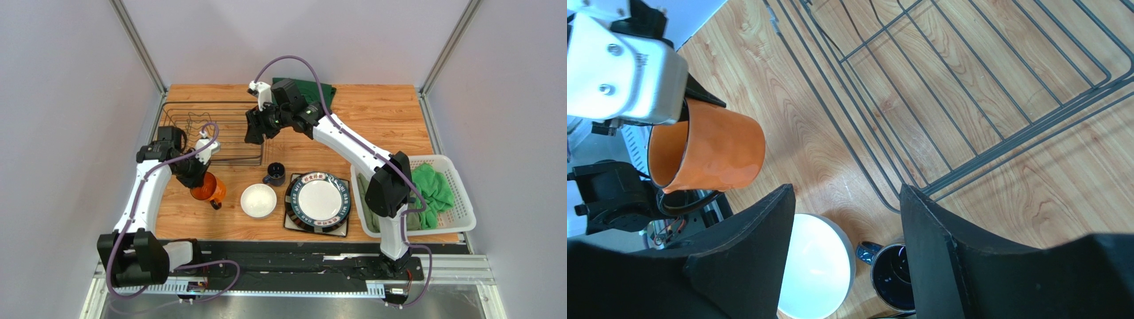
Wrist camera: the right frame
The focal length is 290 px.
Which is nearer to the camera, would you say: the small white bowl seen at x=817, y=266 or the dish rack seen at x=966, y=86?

dish rack

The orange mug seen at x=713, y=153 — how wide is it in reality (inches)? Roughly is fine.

4

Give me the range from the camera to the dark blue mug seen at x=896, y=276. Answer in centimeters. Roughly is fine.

29

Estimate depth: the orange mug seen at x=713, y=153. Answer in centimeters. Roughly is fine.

26

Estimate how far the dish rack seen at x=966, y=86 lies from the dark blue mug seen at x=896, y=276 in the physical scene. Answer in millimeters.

227

